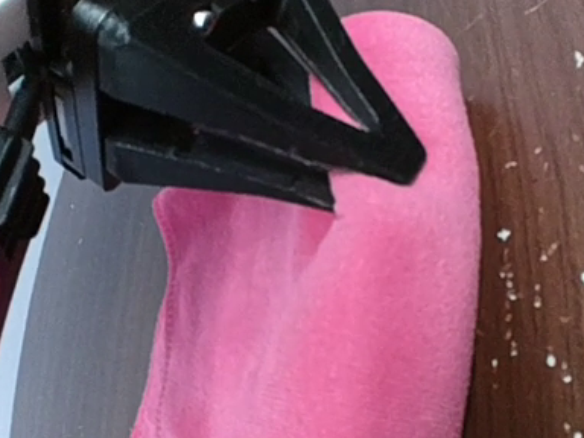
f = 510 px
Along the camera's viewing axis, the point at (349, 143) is 0.119 m out.
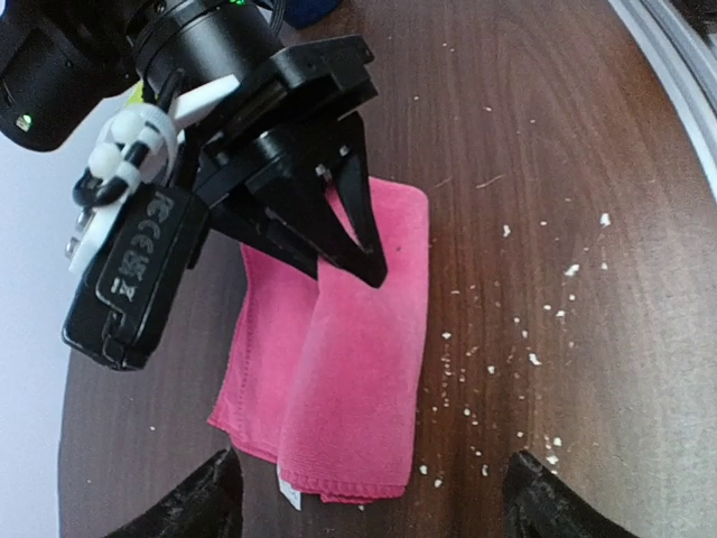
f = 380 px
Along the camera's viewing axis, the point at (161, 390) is 0.284 m out.
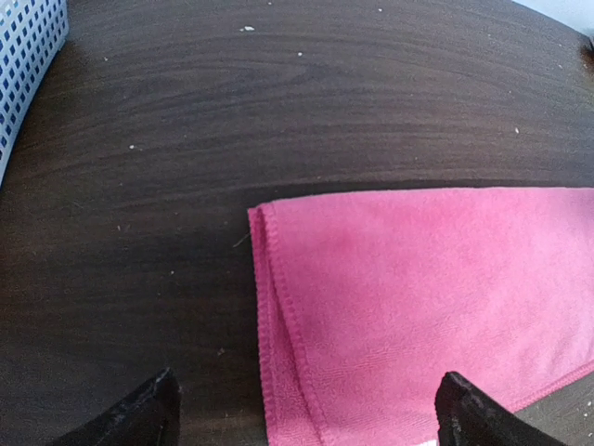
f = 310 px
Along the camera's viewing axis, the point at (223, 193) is 0.176 m out.
